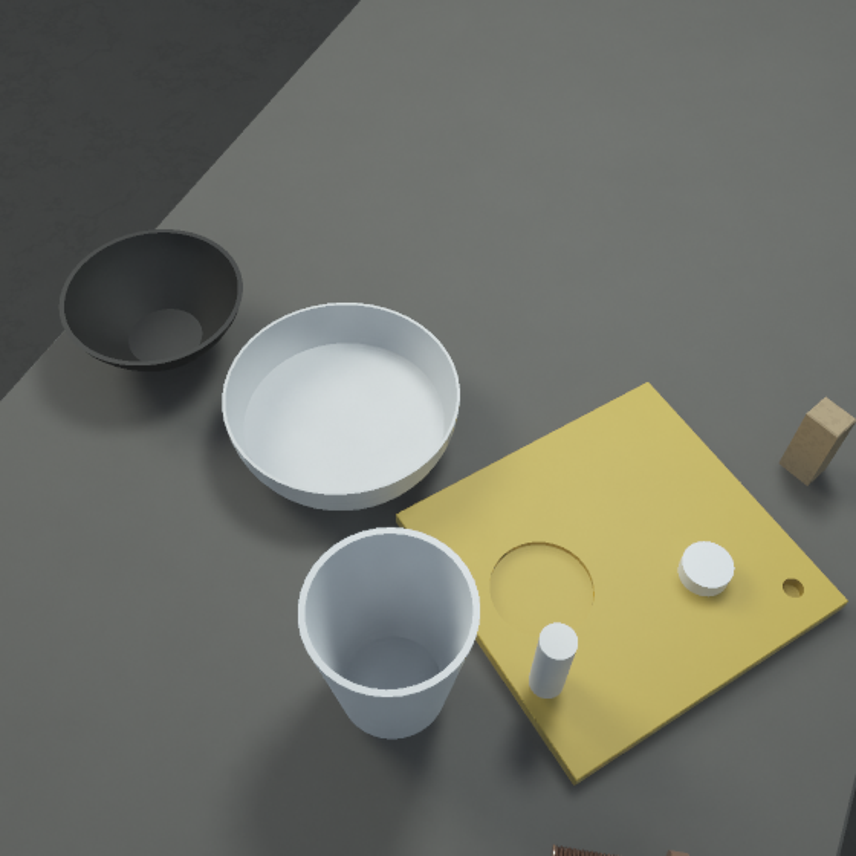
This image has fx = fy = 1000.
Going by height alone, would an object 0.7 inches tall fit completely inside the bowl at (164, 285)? Yes
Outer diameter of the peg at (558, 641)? Roughly 0.7 inches
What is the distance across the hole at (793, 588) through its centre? Roughly 0.4 inches
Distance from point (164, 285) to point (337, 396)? Roughly 5.4 inches
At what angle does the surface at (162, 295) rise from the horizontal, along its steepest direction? Roughly 48 deg
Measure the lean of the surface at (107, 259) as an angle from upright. Roughly 26 deg
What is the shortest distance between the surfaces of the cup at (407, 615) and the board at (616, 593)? Roughly 0.8 inches
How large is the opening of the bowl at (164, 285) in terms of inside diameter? Roughly 4.0 inches
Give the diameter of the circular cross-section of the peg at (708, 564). Roughly 1.0 inches
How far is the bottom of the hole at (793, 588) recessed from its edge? Roughly 0.3 inches
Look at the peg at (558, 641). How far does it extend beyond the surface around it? Roughly 2.0 inches
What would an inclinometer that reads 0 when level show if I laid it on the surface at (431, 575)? Roughly 83 deg
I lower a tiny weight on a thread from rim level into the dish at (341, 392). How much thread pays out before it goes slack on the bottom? Roughly 1.1 inches
